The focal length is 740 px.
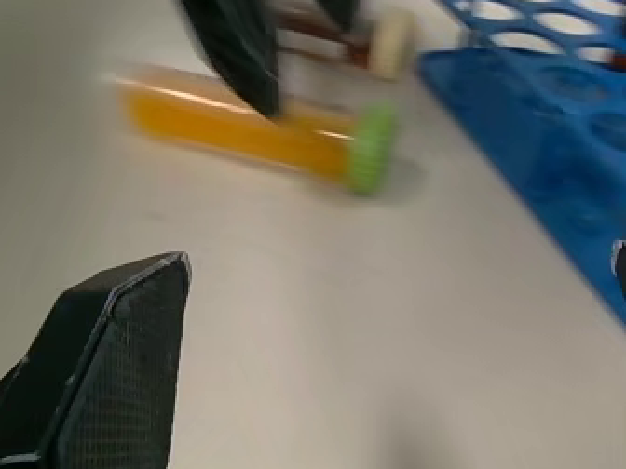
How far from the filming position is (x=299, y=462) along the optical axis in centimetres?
18.5

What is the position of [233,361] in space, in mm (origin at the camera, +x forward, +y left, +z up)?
(208, 22, -36)

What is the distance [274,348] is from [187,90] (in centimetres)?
11.3

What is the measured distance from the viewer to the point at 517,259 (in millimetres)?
259

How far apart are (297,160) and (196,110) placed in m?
0.041

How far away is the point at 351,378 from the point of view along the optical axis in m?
0.208

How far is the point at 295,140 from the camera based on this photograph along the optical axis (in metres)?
0.270

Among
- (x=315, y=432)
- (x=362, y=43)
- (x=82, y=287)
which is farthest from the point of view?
(x=362, y=43)

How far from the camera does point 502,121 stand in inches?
11.43

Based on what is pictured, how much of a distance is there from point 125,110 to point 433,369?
0.153 m

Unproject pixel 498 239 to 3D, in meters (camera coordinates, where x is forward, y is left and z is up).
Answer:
(0.266, -0.068, -0.002)

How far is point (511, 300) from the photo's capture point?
0.792 ft

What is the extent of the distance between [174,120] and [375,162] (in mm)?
77

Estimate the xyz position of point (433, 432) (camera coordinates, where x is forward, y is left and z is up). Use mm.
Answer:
(196, -33, -54)

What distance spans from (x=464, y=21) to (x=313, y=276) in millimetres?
143

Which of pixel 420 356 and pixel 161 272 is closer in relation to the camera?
pixel 161 272

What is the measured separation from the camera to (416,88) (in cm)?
34.7

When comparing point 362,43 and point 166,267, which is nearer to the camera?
point 166,267

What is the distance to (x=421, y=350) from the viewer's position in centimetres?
21.9

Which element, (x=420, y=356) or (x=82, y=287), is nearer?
(x=82, y=287)

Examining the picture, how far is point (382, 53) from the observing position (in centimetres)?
33.5

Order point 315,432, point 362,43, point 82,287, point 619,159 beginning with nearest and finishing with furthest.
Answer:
point 82,287 < point 315,432 < point 619,159 < point 362,43

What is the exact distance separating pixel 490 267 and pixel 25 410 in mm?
208
